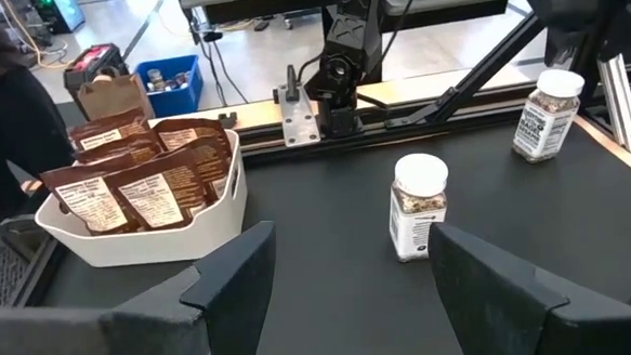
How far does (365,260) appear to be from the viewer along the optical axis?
0.364m

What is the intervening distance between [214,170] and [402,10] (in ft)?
1.973

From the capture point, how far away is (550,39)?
37.0 cm

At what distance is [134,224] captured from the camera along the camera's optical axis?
1.218 ft

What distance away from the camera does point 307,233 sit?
0.400 m

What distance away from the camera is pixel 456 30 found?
112.93 inches

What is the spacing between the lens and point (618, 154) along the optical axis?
44.0 cm

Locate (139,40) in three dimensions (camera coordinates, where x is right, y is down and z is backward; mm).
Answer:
(-1680, -1305, -3366)

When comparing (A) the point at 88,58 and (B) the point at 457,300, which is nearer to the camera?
(B) the point at 457,300

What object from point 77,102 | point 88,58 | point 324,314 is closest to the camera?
point 324,314

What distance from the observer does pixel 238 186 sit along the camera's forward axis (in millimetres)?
401

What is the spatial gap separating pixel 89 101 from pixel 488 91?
2010mm

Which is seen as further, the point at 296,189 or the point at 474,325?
the point at 296,189

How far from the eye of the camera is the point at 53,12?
3.718 m

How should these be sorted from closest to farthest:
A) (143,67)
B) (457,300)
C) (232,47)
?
1. (457,300)
2. (143,67)
3. (232,47)

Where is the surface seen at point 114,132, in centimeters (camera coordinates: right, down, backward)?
(-22.6, -5.0, -39.6)

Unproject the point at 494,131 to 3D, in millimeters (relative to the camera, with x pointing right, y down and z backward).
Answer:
(258, -66, -501)

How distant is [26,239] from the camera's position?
0.425 meters

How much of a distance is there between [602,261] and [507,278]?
1.196 ft

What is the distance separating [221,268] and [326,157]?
42.8 centimetres

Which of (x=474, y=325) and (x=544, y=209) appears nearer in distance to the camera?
(x=474, y=325)

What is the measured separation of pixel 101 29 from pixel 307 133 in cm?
422.8

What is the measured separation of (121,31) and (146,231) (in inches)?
159.68
